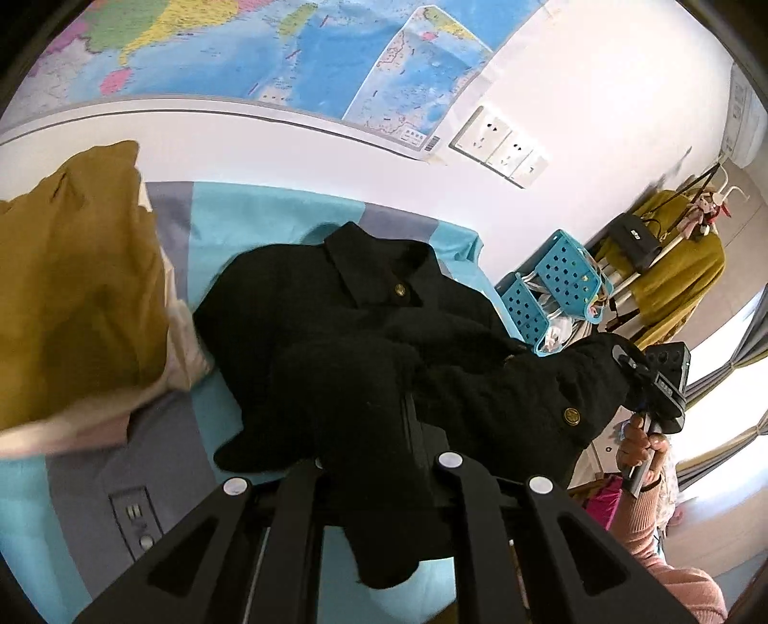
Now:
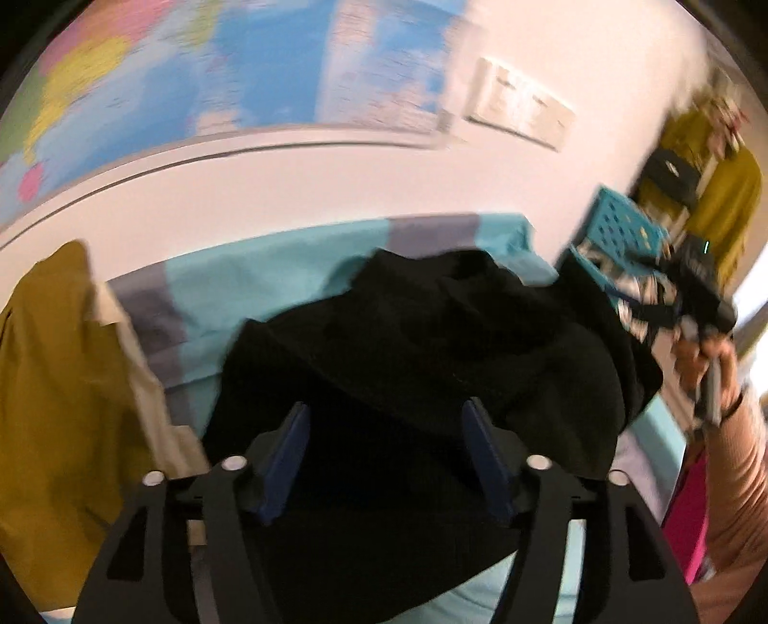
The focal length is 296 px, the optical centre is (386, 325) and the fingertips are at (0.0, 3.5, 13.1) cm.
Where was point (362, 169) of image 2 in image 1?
[360, 161]
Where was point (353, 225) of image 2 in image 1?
[339, 200]
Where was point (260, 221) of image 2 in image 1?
[275, 175]
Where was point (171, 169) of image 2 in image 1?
[228, 116]
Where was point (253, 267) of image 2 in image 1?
[258, 207]
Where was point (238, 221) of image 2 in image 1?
[259, 170]
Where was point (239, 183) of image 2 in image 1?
[271, 144]
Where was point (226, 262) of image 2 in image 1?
[241, 197]
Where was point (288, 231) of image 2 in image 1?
[292, 189]
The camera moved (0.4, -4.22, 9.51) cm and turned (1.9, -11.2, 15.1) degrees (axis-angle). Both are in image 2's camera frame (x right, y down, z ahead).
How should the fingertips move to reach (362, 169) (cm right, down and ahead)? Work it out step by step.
Match in image 1: (360, 161)
Lens distortion: too large to triangulate
Estimated depth ≈ 27.4 cm
Right of the camera ≈ -2.5 cm
Down from the camera ≈ -16.1 cm
Offset = (right, down, depth) - fingertips = (-2.5, -16.1, 27.4) - (0.0, 3.5, 13.1) = (-2.5, -19.6, 14.3) cm
Between the fingers? no
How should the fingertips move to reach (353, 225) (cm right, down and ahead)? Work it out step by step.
Match in image 1: (339, 200)
Lens distortion: too large to triangulate
Estimated depth ≈ 31.5 cm
Right of the camera ≈ -3.7 cm
Down from the camera ≈ -11.2 cm
Offset = (right, down, depth) - fingertips = (-3.7, -11.2, 31.5) - (0.0, 3.5, 13.1) = (-3.7, -14.7, 18.4) cm
Between the fingers? no
